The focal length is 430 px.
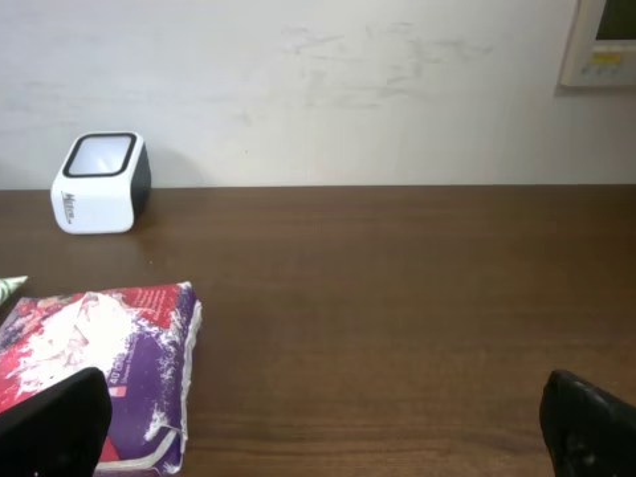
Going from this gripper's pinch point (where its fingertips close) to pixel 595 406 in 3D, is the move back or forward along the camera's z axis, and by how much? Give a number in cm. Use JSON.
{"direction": "back", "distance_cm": 1.9}

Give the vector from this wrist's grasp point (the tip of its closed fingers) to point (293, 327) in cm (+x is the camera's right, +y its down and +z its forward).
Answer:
(-2.1, 4.1, 27.1)

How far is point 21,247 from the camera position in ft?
1.594

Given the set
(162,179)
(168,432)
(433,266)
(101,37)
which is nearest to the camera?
(168,432)

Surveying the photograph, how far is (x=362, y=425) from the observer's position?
0.928 ft

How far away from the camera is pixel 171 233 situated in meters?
0.513

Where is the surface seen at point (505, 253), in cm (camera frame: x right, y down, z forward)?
(20.7, 1.7, 47.2)

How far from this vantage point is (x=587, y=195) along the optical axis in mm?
609

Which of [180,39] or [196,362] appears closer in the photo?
[196,362]

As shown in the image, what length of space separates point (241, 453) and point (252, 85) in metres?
0.451

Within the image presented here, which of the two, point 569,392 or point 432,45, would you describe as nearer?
point 569,392

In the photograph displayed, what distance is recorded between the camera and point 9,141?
0.597 meters

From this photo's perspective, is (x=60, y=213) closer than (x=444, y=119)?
Yes

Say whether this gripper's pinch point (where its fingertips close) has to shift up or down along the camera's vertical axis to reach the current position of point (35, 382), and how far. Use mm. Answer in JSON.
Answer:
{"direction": "down", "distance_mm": 46}

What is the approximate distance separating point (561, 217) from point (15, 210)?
2.348 feet

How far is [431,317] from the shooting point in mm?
378

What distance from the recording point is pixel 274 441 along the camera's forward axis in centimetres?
27.3

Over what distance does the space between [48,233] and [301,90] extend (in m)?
0.361

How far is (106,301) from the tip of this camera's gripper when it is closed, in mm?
241

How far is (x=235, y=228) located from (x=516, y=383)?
344 millimetres

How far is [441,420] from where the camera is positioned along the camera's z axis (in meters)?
0.286

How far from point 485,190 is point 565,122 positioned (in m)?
0.139

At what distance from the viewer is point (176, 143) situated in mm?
602

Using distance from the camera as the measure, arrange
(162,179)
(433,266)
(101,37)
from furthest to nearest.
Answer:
(162,179), (101,37), (433,266)

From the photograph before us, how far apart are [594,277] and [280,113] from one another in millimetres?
420

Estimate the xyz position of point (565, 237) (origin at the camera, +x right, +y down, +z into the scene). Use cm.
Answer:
(29.1, -0.1, 50.2)

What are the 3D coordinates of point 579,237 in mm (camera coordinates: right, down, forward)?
(309, -1, 502)
